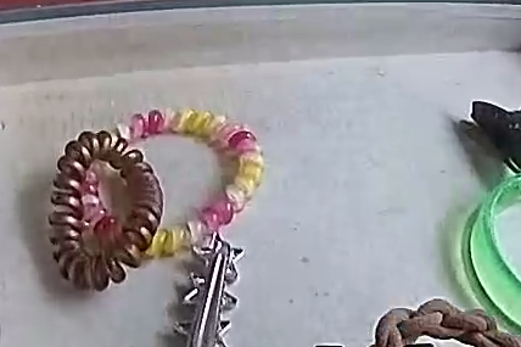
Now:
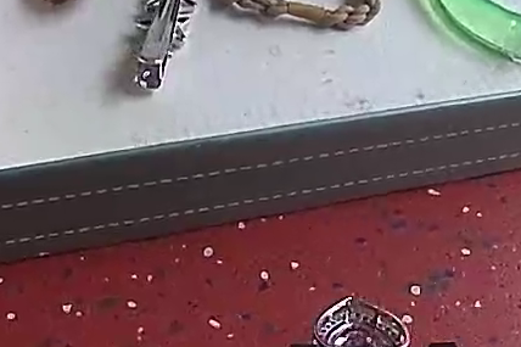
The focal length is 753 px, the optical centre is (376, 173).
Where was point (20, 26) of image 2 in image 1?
[42, 308]
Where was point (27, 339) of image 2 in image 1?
out of view
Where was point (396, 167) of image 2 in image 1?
out of view
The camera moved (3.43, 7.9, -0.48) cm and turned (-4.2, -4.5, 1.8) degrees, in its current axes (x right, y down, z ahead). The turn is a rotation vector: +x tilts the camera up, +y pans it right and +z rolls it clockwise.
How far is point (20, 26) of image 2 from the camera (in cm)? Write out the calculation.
In image 1: (42, 308)
Lens distortion: too large to triangulate
Depth by eye ≈ 23.1 cm
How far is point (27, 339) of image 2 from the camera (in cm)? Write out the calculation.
In image 1: out of view, so can't triangulate
Depth by eye ≈ 16.7 cm
